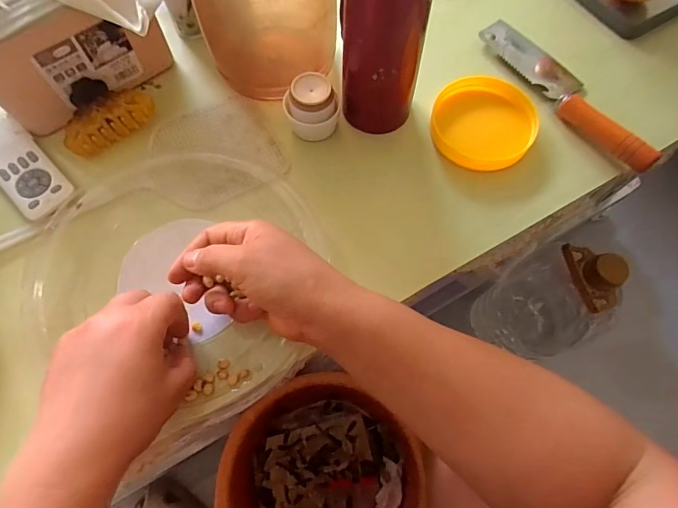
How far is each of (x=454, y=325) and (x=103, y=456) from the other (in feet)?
2.40

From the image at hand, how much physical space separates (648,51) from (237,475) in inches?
26.98

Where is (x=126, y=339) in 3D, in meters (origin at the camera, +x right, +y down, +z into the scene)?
(-0.126, 0.051, 0.245)

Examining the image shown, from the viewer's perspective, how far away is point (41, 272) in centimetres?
33.4

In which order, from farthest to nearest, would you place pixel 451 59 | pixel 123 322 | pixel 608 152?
pixel 451 59
pixel 608 152
pixel 123 322

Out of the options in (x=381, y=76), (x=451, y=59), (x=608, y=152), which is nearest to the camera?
(x=381, y=76)

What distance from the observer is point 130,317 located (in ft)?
0.84

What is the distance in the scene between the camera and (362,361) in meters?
0.27

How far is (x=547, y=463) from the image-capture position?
238 millimetres

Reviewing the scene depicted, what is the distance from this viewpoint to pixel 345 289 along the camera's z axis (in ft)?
0.85

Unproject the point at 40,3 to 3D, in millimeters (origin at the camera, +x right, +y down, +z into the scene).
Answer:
(-247, -208, 343)

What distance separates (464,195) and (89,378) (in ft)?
1.05

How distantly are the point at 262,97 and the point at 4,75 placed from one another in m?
0.21

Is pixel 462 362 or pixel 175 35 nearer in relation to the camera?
pixel 462 362

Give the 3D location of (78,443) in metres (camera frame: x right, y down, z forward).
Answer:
(-0.137, 0.099, 0.217)

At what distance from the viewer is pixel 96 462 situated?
0.718 ft

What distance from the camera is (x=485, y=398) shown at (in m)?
0.25

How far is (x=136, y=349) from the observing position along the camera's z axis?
246mm

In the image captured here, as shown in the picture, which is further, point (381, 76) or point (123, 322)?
point (381, 76)

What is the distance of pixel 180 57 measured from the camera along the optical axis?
449mm

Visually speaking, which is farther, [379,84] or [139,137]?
[139,137]

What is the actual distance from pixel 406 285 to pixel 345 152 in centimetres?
14.3

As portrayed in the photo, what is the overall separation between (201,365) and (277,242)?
0.13 meters
